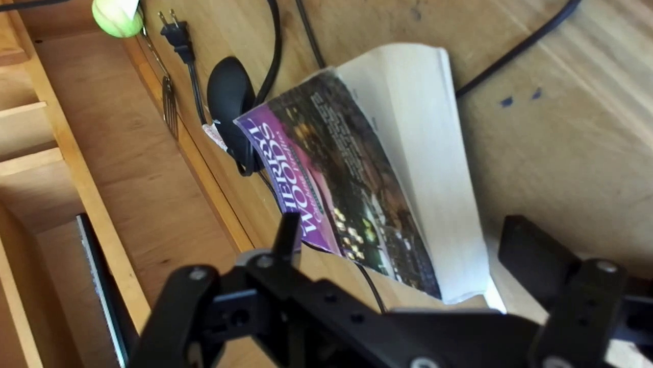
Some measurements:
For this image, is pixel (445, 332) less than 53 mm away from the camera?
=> No
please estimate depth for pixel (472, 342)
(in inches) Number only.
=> 3
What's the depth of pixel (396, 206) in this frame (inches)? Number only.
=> 6
